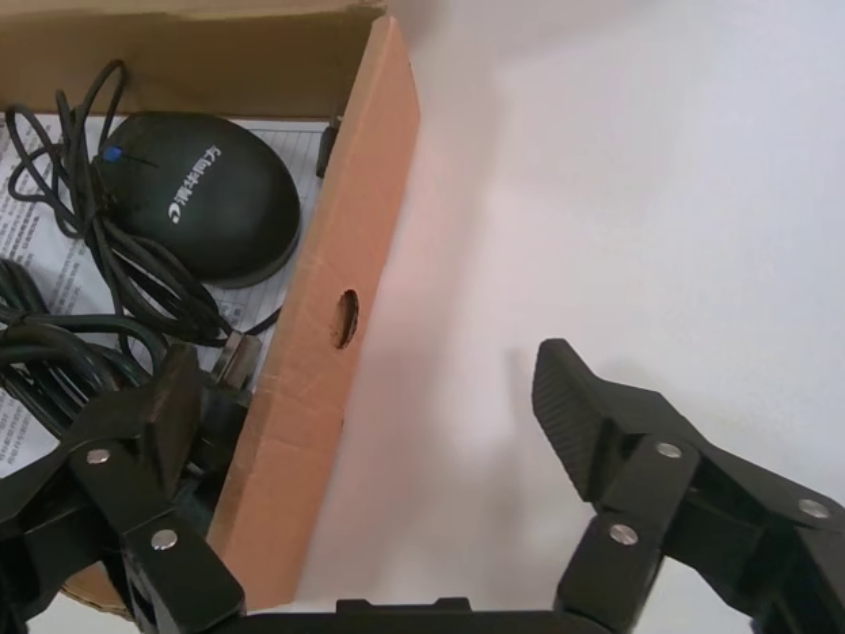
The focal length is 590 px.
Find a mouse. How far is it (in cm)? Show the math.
Position in the image: (200, 197)
Opposite edges: (165, 246), (246, 128)
Size in pixels = sqrt((246 - 165)**2 + (246 - 128)**2) = 143 px
Physical size ~ 5.1 cm
Depth = focal length * physical size / size in pixels = 590 * 5.1 / 143 = 21.0 cm
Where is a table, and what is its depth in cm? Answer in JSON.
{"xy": [680, 202], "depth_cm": 18.5}
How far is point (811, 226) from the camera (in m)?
0.172
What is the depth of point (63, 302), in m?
0.253
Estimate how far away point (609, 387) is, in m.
0.126
